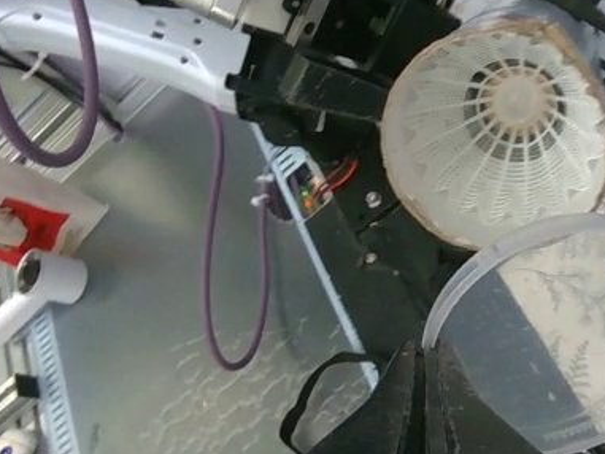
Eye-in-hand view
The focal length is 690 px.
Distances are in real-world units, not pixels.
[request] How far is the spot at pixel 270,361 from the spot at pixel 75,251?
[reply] Approximately 13.6 inches
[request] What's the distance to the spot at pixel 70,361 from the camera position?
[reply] Approximately 32.1 inches
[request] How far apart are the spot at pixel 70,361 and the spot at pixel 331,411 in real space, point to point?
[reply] Approximately 14.3 inches
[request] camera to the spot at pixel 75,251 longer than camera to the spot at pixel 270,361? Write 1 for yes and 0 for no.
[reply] 1
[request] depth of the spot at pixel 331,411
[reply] Approximately 22.9 inches
